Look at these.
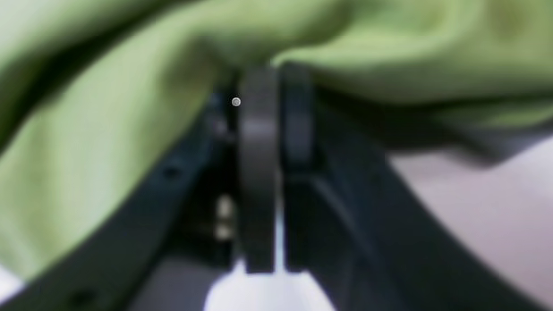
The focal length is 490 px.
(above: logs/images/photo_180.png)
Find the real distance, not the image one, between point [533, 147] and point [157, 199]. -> 0.099 m.
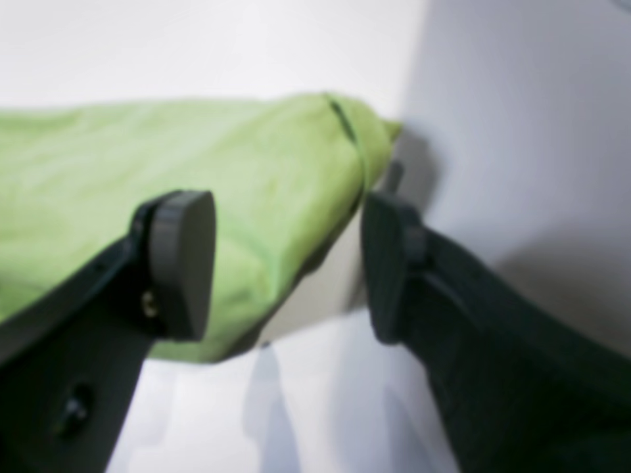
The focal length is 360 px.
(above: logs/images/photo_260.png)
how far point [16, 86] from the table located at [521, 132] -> 0.378 m.
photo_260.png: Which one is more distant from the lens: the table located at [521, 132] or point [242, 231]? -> The table located at [521, 132].
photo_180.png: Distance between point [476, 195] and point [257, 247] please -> 0.063 m.
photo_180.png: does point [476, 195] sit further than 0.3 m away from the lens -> Nope.
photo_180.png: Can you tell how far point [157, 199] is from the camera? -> 0.077 m.
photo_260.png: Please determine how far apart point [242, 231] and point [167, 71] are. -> 0.156 m.
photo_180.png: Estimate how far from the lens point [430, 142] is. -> 0.133 m.
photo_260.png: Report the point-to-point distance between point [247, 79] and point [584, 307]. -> 0.250 m.
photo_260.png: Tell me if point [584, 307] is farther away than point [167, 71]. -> Nope.
